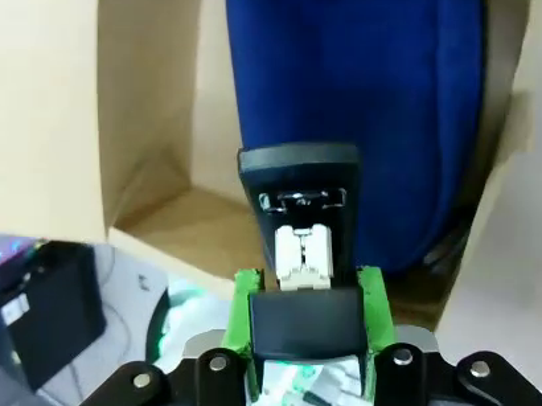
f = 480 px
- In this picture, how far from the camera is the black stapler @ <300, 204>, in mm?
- Looks like 122 mm.
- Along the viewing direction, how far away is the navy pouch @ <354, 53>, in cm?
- That's 20.0 cm.
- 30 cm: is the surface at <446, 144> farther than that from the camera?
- No.
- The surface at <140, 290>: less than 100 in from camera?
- Yes.
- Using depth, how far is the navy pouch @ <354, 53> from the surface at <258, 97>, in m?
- Somewhere around 0.047 m.
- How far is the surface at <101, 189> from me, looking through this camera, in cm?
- 25.1 cm or so.
